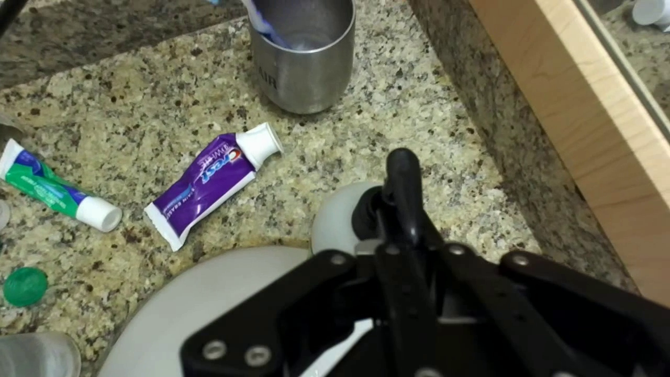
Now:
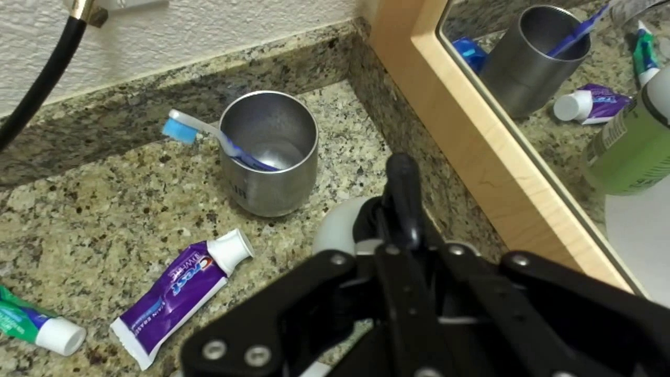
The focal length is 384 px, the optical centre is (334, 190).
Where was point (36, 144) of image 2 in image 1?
[69, 24]
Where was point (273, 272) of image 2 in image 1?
[301, 171]
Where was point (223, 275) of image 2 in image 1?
[251, 169]
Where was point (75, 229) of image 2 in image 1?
[110, 117]
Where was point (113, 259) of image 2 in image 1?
[146, 148]
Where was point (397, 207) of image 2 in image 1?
on the gripper
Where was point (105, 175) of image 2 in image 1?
[138, 66]
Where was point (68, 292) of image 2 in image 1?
[105, 176]
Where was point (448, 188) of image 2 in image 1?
[495, 89]
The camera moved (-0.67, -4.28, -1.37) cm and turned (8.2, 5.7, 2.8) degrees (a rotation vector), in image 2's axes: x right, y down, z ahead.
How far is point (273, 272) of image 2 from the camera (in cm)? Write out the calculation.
Match in image 1: (301, 171)
Lens distortion: small
With the camera's turn undone = (301, 171) rotated by (-8.2, -5.7, -2.8) degrees = (262, 229)
Disparity in y = 229 - 272 = -43 px
Pixels from centre = 229 - 190 = 39 px
Depth = (focal length * move down - pixels from centre * move ahead) / disparity = (384 * (-4.28) - 39 * (-1.37)) / (-43) = (-1643.52 - (-53.43)) / (-43) = -1590.09 / (-43) = 37.0 cm
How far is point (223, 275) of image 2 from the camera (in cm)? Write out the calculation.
Match in image 1: (251, 169)
Lens distortion: small
With the camera's turn undone = (251, 169) rotated by (-8.2, -5.7, -2.8) degrees = (210, 229)
Disparity in y = 229 - 275 = -46 px
Pixels from centre = 229 - 190 = 39 px
Depth = (focal length * move down - pixels from centre * move ahead) / disparity = (384 * (-4.28) - 39 * (-1.37)) / (-46) = (-1643.52 - (-53.43)) / (-46) = -1590.09 / (-46) = 34.6 cm
